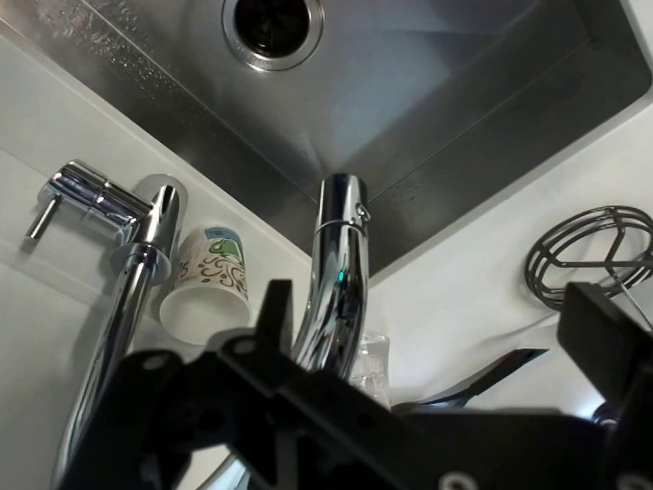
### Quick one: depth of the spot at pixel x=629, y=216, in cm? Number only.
62.3

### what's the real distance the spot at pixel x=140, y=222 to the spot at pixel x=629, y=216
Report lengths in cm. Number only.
57.5

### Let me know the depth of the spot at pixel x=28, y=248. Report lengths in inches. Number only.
17.4

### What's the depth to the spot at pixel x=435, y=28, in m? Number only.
0.634

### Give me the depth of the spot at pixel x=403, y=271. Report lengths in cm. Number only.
67.1

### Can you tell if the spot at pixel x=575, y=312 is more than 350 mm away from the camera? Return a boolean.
false

